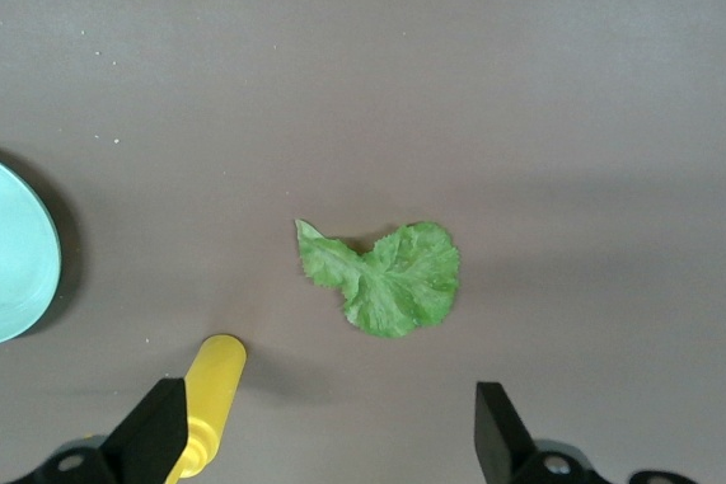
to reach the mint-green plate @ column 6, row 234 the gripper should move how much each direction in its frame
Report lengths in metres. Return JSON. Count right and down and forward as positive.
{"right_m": -0.328, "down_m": -0.006, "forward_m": 0.304}
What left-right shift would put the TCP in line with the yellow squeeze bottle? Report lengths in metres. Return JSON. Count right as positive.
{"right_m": -0.123}
